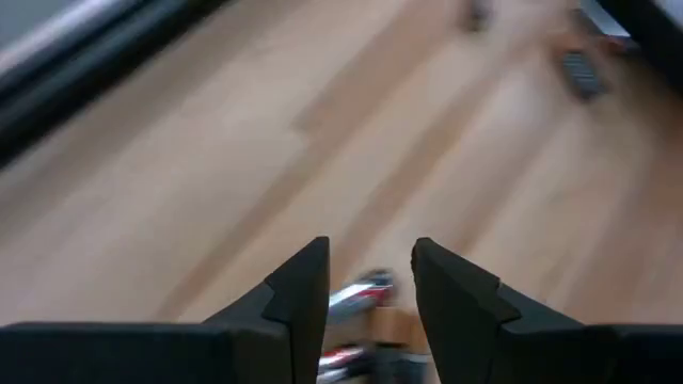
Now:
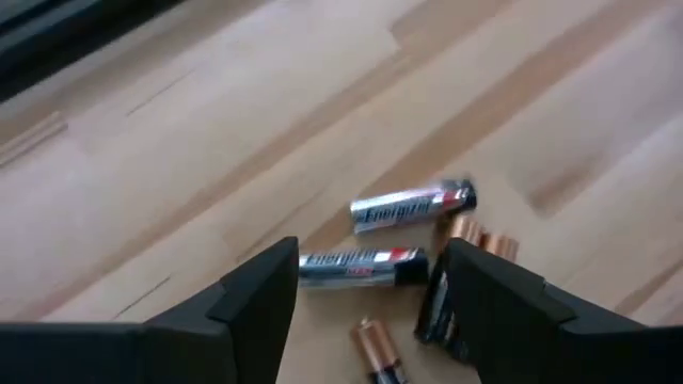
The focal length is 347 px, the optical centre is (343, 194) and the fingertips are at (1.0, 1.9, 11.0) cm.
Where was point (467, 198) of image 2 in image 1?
[387, 285]
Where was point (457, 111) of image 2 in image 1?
[366, 200]
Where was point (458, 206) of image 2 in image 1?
[380, 296]
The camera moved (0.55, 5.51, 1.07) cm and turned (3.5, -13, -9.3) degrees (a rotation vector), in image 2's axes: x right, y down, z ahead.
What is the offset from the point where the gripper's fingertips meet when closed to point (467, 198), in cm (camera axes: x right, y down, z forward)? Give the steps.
Same point in image 1: (387, 285)
Lens distortion: small
With the camera's turn undone = (387, 285) rotated by (-3.5, 13, 9.3) degrees = (454, 327)
Shift in y = 327 - 198 = 129 px
Pixels from centre = 327 - 194 = 133 px
Depth = (focal length · move down - pixels from centre · move ahead) / shift = (347 · 5.51 - 133 · 1.07) / 129 = (1911.97 - 142.31) / 129 = 1769.66 / 129 = 13.7 cm
Right of the camera = (x - centre x) · depth / focal length = (467 - 343) · 13.7 / 347 = 4.9 cm
Down from the camera = (y - centre y) · depth / focal length = (198 - 194) · 13.7 / 347 = 0.2 cm
Offset = (right, down, depth) - fingertips = (4.9, 0.2, 13.7) - (1.0, 1.9, 11.0) = (3.9, -1.7, 2.7) cm
If I closed now, would that point be between the fingertips? no
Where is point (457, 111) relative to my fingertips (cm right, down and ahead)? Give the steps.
Same point in image 1: (366, 200)
Lens distortion: small
With the camera's turn undone = (366, 200) rotated by (-3.5, 13, 9.3) degrees = (444, 232)
Shift in y = 232 - 111 = 121 px
Pixels from centre = 232 - 194 = 38 px
Depth = (focal length · move down - pixels from centre · move ahead) / shift = (347 · 5.51 - 38 · 1.07) / 121 = (1911.97 - 40.66) / 121 = 1871.31 / 121 = 15.5 cm
Right of the camera = (x - centre x) · depth / focal length = (457 - 343) · 15.5 / 347 = 5.1 cm
Down from the camera = (y - centre y) · depth / focal length = (111 - 194) · 15.5 / 347 = -3.7 cm
Offset = (right, down, depth) - fingertips = (5.1, -3.7, 15.5) - (1.0, 1.9, 11.0) = (4.1, -5.6, 4.5) cm
If I closed now, would that point be between the fingertips? no
